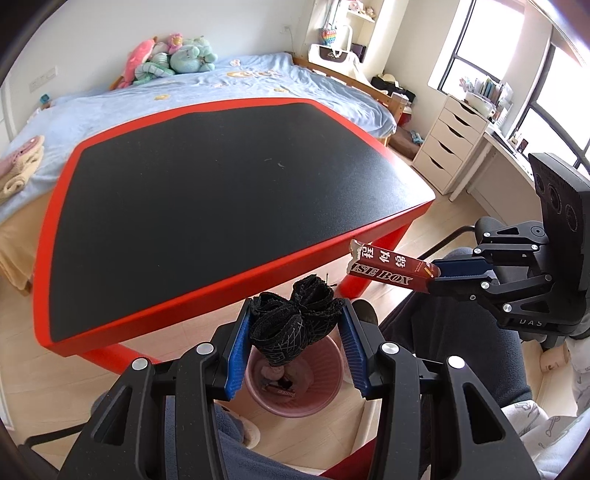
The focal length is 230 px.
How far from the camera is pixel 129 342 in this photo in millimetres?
514

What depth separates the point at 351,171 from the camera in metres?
0.385

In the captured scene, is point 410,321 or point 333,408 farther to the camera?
point 333,408

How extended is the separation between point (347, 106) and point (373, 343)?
97.8 cm

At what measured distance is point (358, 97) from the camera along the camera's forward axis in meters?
0.930

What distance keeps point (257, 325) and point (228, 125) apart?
45.0cm

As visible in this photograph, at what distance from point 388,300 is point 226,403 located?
65.9 cm

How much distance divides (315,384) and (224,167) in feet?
1.797

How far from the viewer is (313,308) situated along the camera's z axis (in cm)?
11.2

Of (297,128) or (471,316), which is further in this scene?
(297,128)

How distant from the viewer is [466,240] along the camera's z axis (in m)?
1.169

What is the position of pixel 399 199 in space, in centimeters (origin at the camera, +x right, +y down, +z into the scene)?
(17.9, -8.8, 36.5)

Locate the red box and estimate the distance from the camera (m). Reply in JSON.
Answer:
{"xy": [391, 268], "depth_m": 0.162}

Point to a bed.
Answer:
(110, 103)

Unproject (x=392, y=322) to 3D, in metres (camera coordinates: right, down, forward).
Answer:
(0.178, 0.136, 0.386)

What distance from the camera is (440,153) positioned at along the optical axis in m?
1.273

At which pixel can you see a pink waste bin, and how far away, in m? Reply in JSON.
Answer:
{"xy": [325, 392], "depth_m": 0.434}

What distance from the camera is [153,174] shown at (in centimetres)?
29.0

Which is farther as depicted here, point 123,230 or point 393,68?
point 393,68

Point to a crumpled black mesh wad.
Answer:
(295,318)

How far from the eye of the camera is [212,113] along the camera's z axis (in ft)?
1.456
